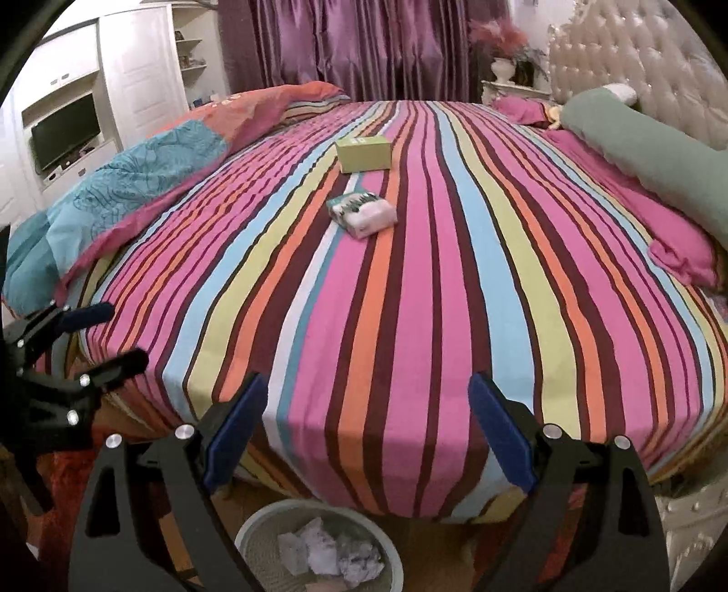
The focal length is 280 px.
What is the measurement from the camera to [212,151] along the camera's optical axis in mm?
570

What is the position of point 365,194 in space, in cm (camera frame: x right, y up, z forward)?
(-0.4, 12.0, 30.6)

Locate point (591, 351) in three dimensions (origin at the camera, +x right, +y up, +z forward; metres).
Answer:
(0.173, -0.041, 0.163)

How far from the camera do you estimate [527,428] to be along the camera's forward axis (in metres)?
0.072

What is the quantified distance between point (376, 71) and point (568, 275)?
9.275 ft

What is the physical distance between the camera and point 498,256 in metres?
0.246

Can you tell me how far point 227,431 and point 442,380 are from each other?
13.6 cm

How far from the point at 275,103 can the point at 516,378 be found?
101.2cm

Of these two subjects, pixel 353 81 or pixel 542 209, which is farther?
pixel 353 81

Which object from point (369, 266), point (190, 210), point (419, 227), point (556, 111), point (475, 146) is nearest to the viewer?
point (369, 266)

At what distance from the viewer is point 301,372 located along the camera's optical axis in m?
0.188

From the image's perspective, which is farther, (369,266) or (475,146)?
(475,146)

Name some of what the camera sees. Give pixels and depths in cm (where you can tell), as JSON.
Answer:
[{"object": "long green pillow", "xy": [645, 150]}, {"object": "green box", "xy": [364, 153], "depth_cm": 39.9}, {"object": "TV", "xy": [65, 132]}, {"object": "white mesh bin", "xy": [245, 537]}, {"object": "striped bed", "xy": [409, 283], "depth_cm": 23.2}]

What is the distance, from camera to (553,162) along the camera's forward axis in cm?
45.4

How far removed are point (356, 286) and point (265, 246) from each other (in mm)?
132

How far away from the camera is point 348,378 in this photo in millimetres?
182

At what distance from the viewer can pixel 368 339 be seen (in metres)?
0.197

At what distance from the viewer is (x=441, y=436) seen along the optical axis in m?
0.152
